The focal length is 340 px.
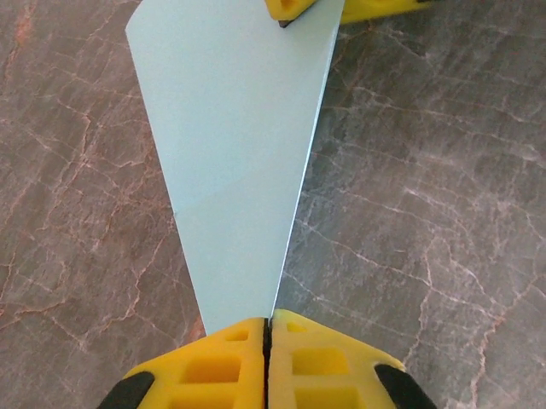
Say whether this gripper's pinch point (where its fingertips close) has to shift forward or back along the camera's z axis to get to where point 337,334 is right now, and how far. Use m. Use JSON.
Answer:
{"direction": "back", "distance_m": 0.018}

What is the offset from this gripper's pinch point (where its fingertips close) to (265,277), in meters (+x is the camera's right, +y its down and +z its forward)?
(-0.002, -0.010, 0.022)

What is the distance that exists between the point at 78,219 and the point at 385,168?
128mm

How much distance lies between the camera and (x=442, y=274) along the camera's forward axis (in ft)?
0.34

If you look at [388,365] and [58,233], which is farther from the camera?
[58,233]

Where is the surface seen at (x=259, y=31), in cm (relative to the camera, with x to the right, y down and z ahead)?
(-0.4, -6.9, 13.3)

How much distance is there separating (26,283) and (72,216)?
0.04 m

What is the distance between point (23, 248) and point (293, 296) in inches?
4.98

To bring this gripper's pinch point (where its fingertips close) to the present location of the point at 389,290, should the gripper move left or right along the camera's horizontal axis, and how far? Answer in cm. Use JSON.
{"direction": "right", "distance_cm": 3.7}

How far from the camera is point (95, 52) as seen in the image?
0.523 feet

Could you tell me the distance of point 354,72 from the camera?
0.401 feet

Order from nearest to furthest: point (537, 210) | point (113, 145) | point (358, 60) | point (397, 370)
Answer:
point (397, 370)
point (537, 210)
point (358, 60)
point (113, 145)

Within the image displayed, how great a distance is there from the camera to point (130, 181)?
5.57 inches

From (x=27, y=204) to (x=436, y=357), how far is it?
178 mm

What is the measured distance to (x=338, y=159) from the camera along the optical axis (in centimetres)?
11.9

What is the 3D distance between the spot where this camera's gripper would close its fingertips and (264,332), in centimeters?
1.7

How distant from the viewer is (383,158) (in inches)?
4.50

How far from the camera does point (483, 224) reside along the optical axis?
10.3 centimetres

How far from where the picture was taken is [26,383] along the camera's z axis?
139 mm

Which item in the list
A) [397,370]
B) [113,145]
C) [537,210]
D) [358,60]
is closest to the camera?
[397,370]

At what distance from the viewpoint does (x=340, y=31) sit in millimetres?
127

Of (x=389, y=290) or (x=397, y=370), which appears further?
(x=389, y=290)

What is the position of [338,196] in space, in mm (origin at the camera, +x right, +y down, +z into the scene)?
(24, -3, 116)

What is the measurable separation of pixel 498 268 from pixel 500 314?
0.01 m

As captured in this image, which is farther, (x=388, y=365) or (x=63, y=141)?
(x=63, y=141)

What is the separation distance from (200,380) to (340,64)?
11.2 cm

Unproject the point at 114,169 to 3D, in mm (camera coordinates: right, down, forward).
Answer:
(-67, -15, 145)
